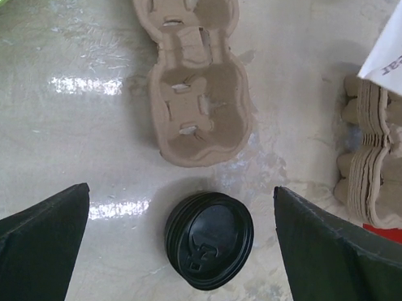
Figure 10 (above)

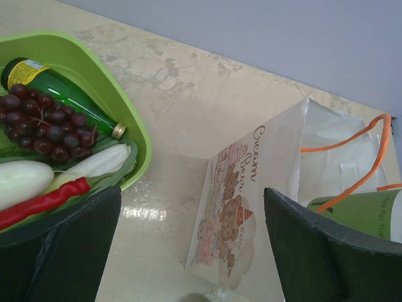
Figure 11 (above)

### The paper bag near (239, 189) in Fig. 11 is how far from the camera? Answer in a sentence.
The paper bag near (239, 189) in Fig. 11 is at a depth of 13.3 in.

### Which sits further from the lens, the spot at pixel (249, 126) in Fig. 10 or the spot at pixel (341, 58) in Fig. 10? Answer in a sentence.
For the spot at pixel (341, 58) in Fig. 10 versus the spot at pixel (249, 126) in Fig. 10, the deeper object is the spot at pixel (341, 58) in Fig. 10.

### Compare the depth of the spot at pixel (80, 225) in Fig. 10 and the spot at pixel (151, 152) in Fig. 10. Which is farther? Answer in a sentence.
Of the spot at pixel (80, 225) in Fig. 10 and the spot at pixel (151, 152) in Fig. 10, the one farther from the camera is the spot at pixel (151, 152) in Fig. 10.

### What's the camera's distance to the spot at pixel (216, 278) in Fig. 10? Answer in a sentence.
The spot at pixel (216, 278) in Fig. 10 appears at a camera distance of 12.7 in.

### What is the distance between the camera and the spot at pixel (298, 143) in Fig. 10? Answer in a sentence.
In camera coordinates, the spot at pixel (298, 143) in Fig. 10 has a depth of 15.9 in.

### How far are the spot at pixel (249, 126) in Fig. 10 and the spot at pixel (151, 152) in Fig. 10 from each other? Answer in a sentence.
The straight-line distance between the spot at pixel (249, 126) in Fig. 10 and the spot at pixel (151, 152) in Fig. 10 is 4.0 in.

